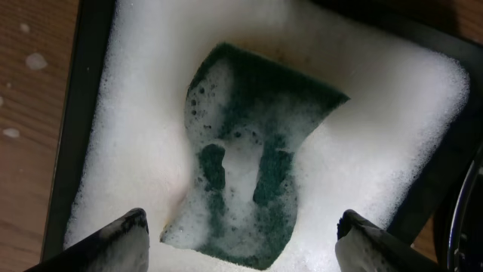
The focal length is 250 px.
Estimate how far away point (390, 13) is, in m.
0.127
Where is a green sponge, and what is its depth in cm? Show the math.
Location: (249, 166)
Endpoints: (202, 252), (280, 65)
Size in the image = sqrt((280 - 202)^2 + (252 - 65)^2) = 203 px
Physical size: about 10.8 cm
Depth = focal length * physical size / size in the image = 250 * 10.8 / 203 = 13.3 cm
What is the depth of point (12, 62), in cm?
14.5
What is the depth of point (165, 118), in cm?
14.1
